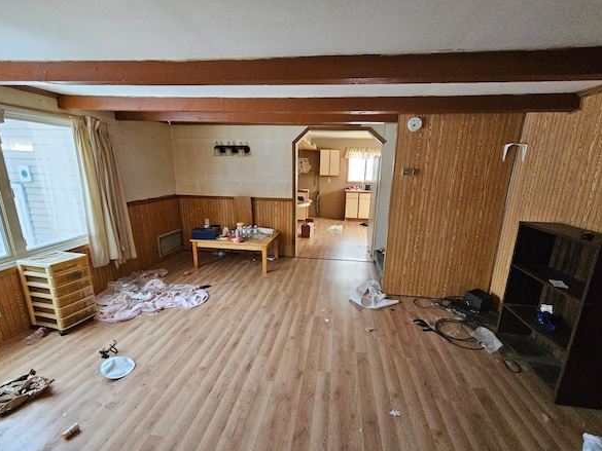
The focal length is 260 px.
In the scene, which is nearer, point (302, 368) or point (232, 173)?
point (302, 368)

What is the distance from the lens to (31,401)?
1.79 metres

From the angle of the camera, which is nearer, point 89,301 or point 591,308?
point 591,308

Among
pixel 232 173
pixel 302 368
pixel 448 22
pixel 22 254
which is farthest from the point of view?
pixel 232 173

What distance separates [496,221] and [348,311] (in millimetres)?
2014

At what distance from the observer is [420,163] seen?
293 centimetres

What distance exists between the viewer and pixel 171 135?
4640 mm

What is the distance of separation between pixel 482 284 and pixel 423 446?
2.29 meters

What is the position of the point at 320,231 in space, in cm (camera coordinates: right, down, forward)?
(52, 17, 667)

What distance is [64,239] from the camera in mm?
2997

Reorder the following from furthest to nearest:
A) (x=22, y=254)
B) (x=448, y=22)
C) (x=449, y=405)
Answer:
(x=22, y=254), (x=449, y=405), (x=448, y=22)

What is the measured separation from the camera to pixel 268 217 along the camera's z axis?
4724 millimetres

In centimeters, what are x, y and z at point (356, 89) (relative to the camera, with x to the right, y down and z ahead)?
(48, -117, 222)

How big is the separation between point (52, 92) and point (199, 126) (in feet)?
6.59

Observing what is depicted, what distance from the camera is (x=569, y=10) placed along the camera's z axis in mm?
1008

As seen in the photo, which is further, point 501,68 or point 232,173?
point 232,173

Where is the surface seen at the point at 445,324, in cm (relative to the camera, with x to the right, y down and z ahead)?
(155, 107, 271)

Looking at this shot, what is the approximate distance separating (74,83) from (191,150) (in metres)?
2.83

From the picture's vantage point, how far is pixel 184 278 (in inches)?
149

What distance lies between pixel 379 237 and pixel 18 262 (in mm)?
4552

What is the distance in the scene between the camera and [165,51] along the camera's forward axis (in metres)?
1.56

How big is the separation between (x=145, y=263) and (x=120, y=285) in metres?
0.70

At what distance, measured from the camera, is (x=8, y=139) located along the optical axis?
97.6 inches
